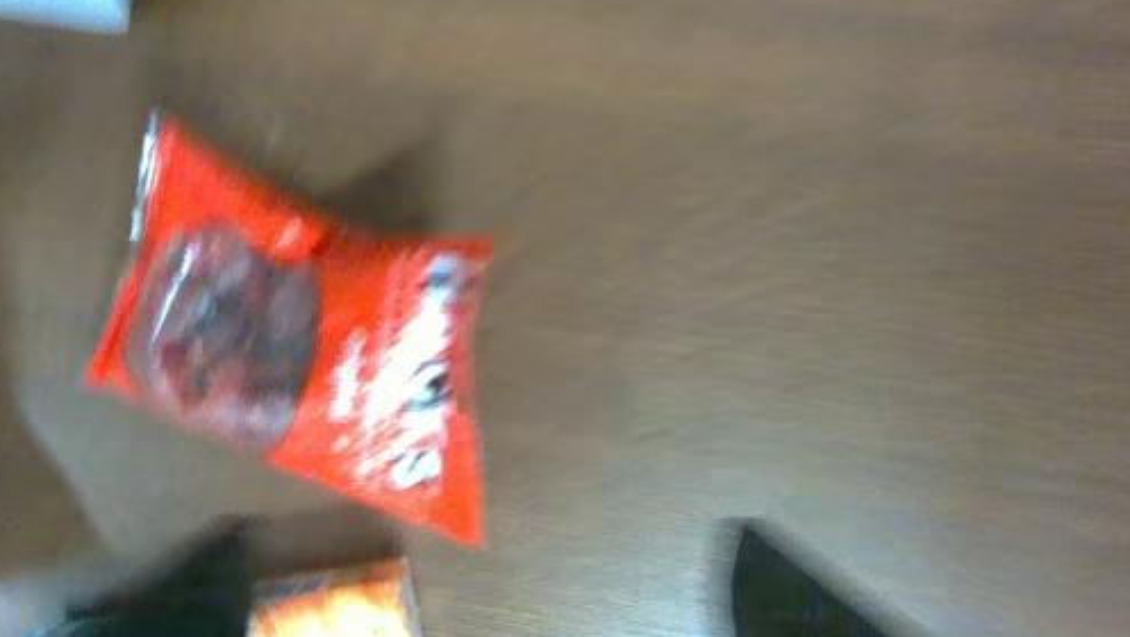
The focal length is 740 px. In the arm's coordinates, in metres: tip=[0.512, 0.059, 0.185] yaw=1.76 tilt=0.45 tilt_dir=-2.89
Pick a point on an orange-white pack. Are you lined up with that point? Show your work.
Orange-white pack: pixel (289, 331)
Where the gripper would land: (505, 384)
Offset right in the image ≈ -0.075 m
Offset up in the image ≈ 0.022 m
Image right, in the arm's axes = (cos(yaw), sin(yaw)) = (cos(1.76), sin(1.76)) = (-0.188, 0.982)
Image up, in the arm's axes = (-sin(yaw), cos(yaw)) = (-0.982, -0.188)
Move = offset right × image right + offset up × image up = -0.075 × (-0.188, 0.982) + 0.022 × (-0.982, -0.188) = (-0.008, -0.078) m
Goal = tip + move = (0.512, 0.059) + (-0.008, -0.078) = (0.504, -0.019) m
Length of the move = √((-0.008)² + (-0.078)²) = 0.078 m
Lined up (within 0.02 m)? 0.078 ≥ 0.02, so no
